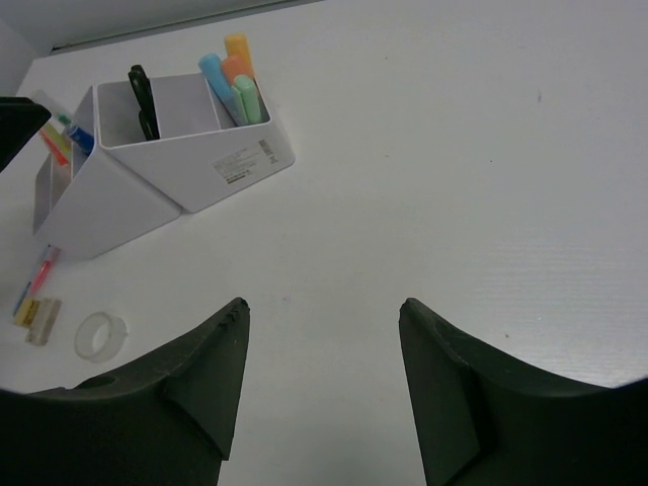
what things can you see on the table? pale organisers, pens and markers, a roll of tape, small blocks
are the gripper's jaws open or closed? open
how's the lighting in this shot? rather dim and greyish
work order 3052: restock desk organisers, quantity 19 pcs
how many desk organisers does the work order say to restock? 19 pcs
Work out how far the pale organiser seen at (204, 167) is from the camera's viewpoint. (Unit: centimetres) Number only. 41.0
